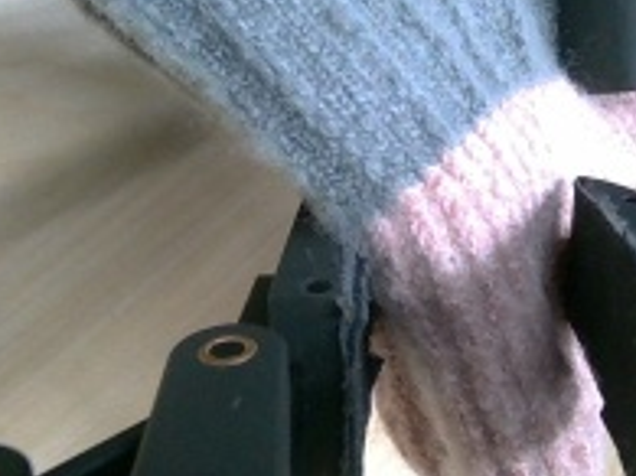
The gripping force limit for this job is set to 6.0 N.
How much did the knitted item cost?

The photo can't show what it cost, so I can't tell.

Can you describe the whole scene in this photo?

A ribbed knitted item, part blue-grey and part pink, is seen close up between dark gripper parts. Behind it is a pale surface that looks like light wood grain. The picture is slightly blurry, and a shadow falls over some of the knit.

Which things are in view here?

A two-coloured ribbed knitted item, dark gripper parts, a brass-coloured ring around a hole, and a pale surface that looks like wood.

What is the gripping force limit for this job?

6.0 N

Taking depth into account, what's the distance between the spot at (461, 454) and the spot at (406, 467) (cm)? No need to be exact. Spell it out.

Ten centimetres.

